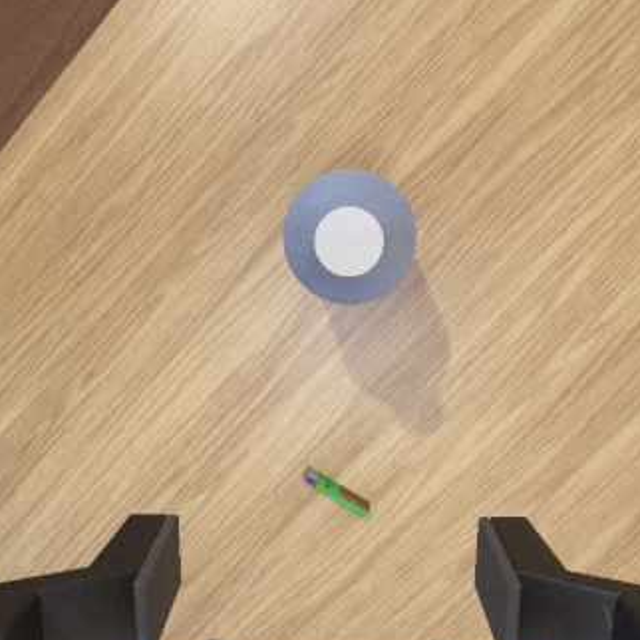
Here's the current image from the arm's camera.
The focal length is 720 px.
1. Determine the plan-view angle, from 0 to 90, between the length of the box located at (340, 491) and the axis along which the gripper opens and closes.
31°
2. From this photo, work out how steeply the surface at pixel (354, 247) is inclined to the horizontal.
0°
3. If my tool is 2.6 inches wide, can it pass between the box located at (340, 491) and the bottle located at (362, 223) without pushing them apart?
yes
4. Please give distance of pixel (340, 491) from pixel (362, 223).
10.8 inches
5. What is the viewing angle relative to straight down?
8°
